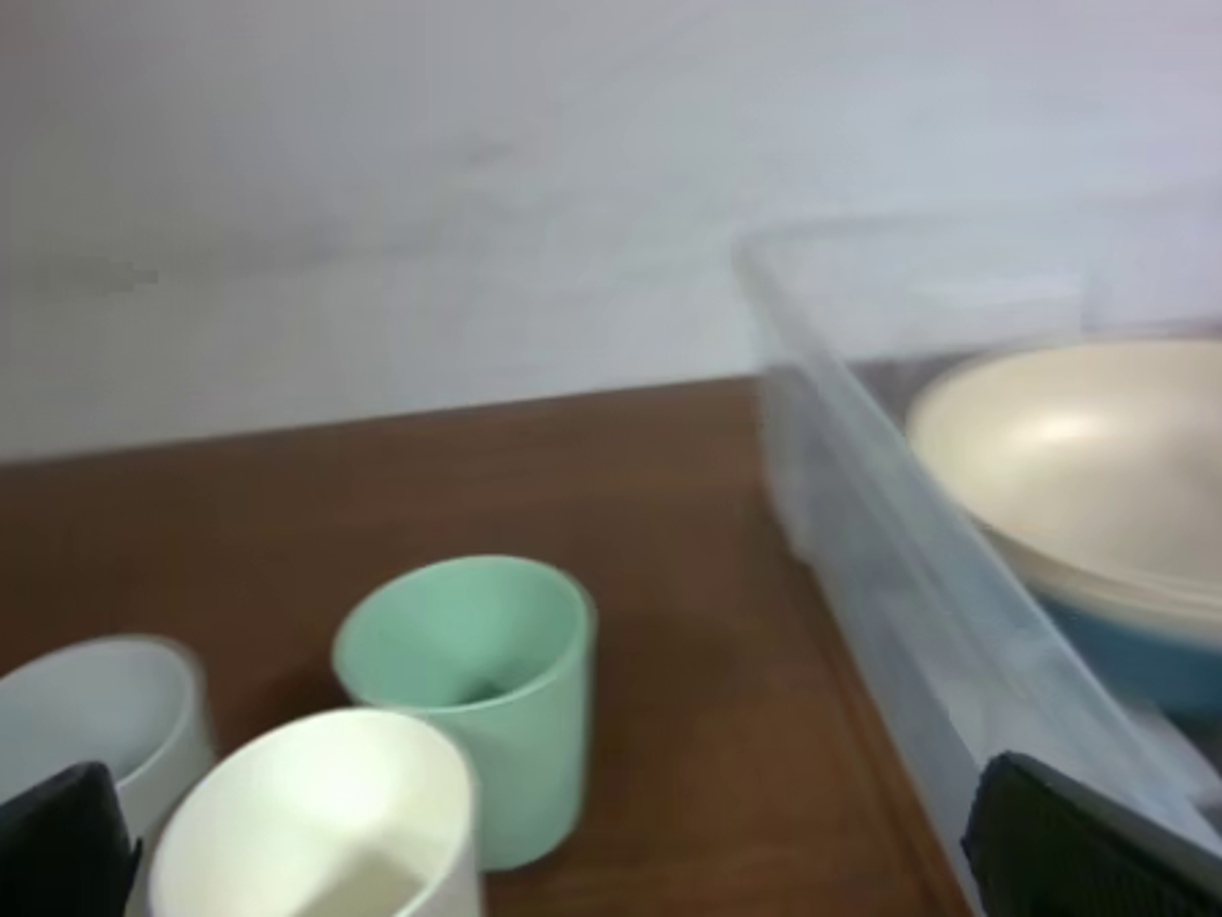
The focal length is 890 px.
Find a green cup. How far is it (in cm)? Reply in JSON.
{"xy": [462, 650], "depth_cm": 32.2}
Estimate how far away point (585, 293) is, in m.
0.599
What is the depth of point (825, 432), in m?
0.310
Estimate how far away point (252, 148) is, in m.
0.549
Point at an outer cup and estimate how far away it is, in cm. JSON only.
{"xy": [317, 863], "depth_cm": 25.9}
